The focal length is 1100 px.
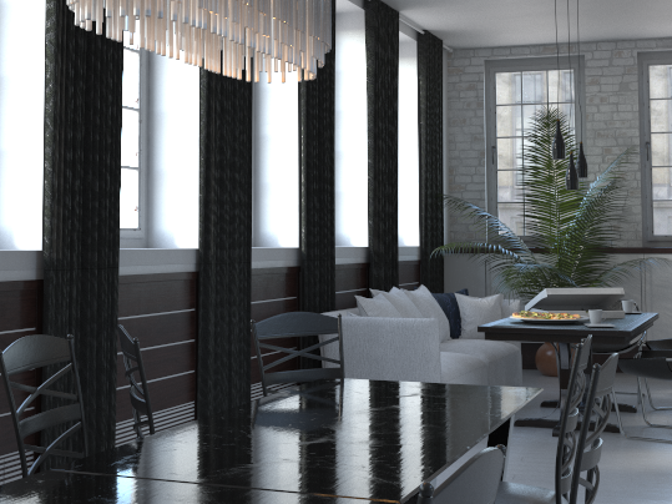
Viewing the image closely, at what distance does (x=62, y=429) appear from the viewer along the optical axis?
5.02 metres

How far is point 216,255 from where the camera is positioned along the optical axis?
6462 millimetres

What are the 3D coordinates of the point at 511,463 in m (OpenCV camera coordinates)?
(0.99, 1.19, 6.46)

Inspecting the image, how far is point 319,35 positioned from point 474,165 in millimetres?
9123

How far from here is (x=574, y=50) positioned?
452 inches

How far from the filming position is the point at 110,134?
210 inches

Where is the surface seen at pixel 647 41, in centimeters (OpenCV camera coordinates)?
(316, -214, 1132)

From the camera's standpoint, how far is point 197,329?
20.9ft

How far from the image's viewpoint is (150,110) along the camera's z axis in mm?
6486

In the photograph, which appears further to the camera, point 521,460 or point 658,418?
point 658,418

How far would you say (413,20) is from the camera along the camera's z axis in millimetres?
10220

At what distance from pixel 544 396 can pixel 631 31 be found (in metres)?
3.91

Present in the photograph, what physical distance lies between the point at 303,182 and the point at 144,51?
1743 mm

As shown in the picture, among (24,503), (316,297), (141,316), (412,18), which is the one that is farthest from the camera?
(412,18)

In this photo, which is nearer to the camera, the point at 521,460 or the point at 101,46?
the point at 101,46

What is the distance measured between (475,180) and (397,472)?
30.3ft

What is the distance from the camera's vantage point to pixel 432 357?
280 inches

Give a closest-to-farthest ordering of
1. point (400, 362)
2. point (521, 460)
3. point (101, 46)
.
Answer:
1. point (101, 46)
2. point (521, 460)
3. point (400, 362)

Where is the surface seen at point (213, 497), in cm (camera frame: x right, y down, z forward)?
(-27, 53, 243)

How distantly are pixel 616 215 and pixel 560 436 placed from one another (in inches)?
328

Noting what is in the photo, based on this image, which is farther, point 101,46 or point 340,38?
point 340,38

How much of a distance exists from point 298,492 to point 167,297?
3646mm

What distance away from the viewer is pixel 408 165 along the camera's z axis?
10749 millimetres
